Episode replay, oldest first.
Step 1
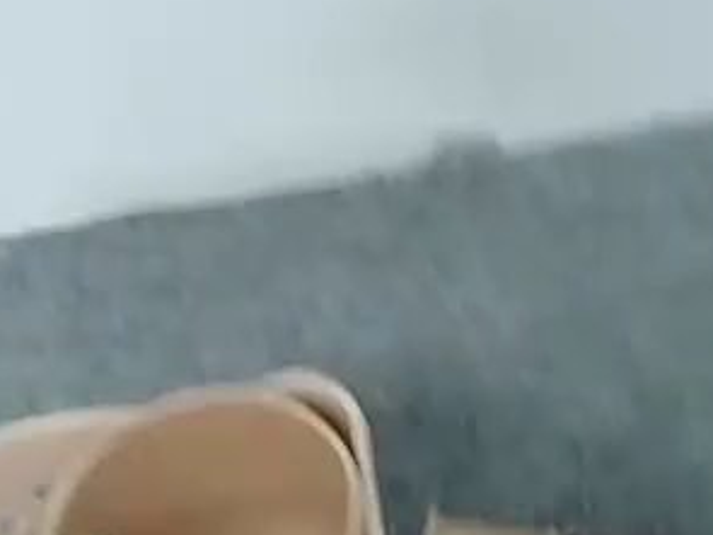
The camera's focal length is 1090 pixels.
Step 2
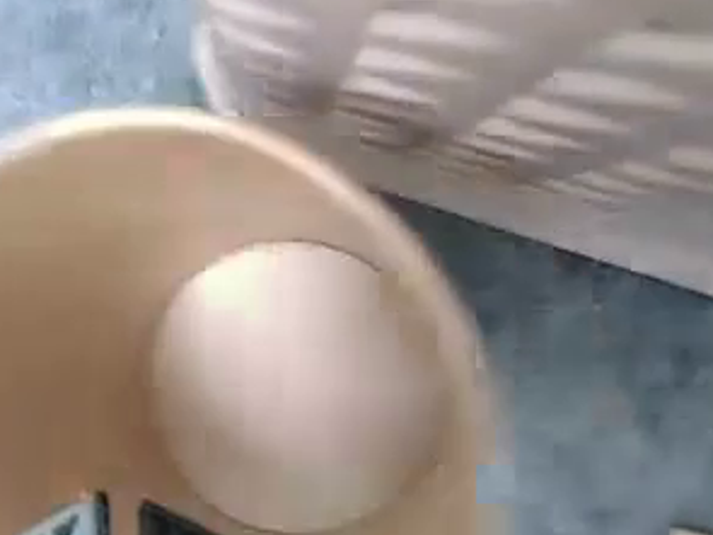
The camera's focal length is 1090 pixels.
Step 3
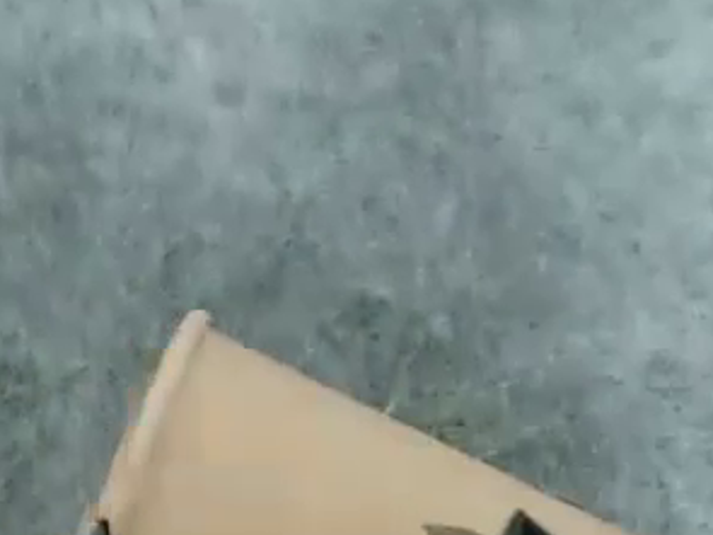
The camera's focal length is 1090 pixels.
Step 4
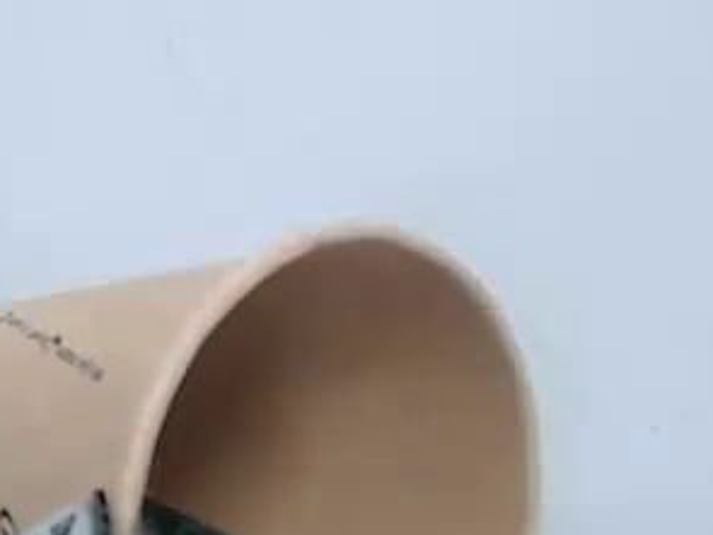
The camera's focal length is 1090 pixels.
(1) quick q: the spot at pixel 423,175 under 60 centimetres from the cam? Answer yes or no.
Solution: yes
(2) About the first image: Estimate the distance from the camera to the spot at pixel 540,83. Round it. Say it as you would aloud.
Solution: forty-seven centimetres
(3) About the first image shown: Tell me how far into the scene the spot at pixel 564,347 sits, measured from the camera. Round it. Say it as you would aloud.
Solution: forty-three centimetres
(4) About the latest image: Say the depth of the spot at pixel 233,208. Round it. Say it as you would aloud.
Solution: forty-five centimetres
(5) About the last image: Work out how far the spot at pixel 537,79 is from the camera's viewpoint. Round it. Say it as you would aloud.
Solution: forty-two centimetres
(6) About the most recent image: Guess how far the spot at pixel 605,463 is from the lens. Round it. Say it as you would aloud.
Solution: forty-five centimetres
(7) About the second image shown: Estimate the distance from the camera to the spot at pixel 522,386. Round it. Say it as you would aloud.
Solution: twenty-one centimetres
